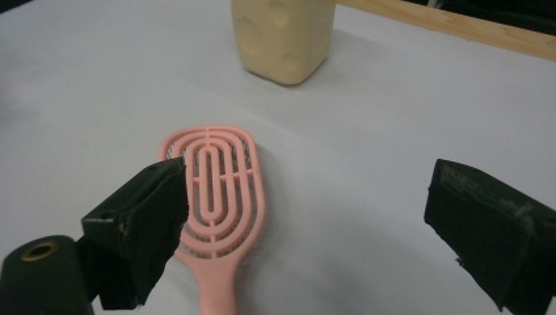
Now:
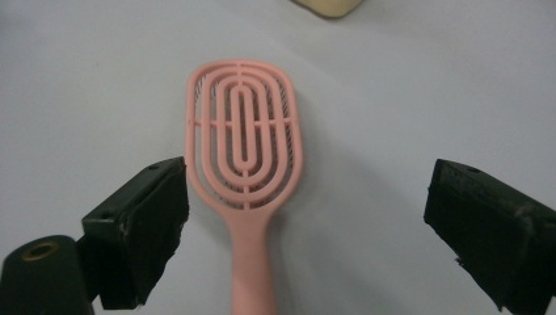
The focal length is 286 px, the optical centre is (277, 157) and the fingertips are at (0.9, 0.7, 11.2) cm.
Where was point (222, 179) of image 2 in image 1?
[190, 231]
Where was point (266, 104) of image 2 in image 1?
[231, 159]
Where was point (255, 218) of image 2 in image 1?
[222, 266]
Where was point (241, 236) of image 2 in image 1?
[208, 286]
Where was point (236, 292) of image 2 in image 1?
out of view
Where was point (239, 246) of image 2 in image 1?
[206, 296]
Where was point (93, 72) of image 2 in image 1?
[81, 149]
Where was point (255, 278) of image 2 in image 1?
out of view
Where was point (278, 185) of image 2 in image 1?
[244, 231]
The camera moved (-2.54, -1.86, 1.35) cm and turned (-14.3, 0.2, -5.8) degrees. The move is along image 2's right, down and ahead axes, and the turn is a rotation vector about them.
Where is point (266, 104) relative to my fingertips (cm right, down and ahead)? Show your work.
Same point in image 1: (231, 159)
Lens distortion: small
Without the rotation = (231, 159) rotated by (14.3, -0.2, 5.8) degrees = (232, 81)
Shift in x = 232 - 266 = -34 px
Pixels from centre = 232 - 277 = -45 px
Depth = (focal length * move right - pixels from centre * move ahead) / shift = (286 * (-2.54) - (-45) * 1.35) / (-34) = (-726.44 - (-60.75)) / (-34) = -665.69 / (-34) = 19.6 cm
Right of the camera = (x - centre x) * depth / focal length = (266 - 277) * 19.6 / 286 = -0.8 cm
Down from the camera = (y - centre y) * depth / focal length = (104 - 157) * 19.6 / 286 = -3.6 cm
Offset = (right, down, depth) - fingertips = (-0.8, -3.6, 19.6) - (0.9, 0.7, 11.2) = (-1.7, -4.3, 8.4) cm
Would the fingertips close on that exact spot? no
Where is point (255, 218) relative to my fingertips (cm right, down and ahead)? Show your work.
Same point in image 1: (222, 266)
Lens distortion: small
Without the rotation = (222, 266) rotated by (14.3, -0.2, 5.8) degrees = (217, 184)
Shift in x = 217 - 255 = -38 px
Pixels from centre = 217 - 277 = -60 px
Depth = (focal length * move right - pixels from centre * move ahead) / shift = (286 * (-2.54) - (-60) * 1.35) / (-38) = (-726.44 - (-81)) / (-38) = -645.44 / (-38) = 17.0 cm
Right of the camera = (x - centre x) * depth / focal length = (255 - 277) * 17.0 / 286 = -1.3 cm
Down from the camera = (y - centre y) * depth / focal length = (218 - 157) * 17.0 / 286 = 3.6 cm
Offset = (right, down, depth) - fingertips = (-1.3, 3.6, 17.0) - (0.9, 0.7, 11.2) = (-2.2, 2.9, 5.8) cm
Would the fingertips close on that exact spot? no
